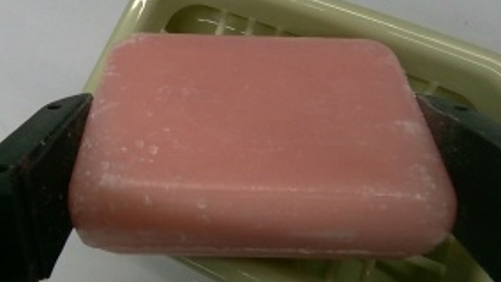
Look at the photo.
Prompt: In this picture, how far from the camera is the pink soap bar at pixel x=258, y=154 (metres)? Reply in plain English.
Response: Relative to the camera, the pink soap bar at pixel x=258, y=154 sits at a depth of 0.071 m.

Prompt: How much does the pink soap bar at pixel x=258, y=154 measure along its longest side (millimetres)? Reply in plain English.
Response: Tip to tip, the pink soap bar at pixel x=258, y=154 measures about 68 mm.

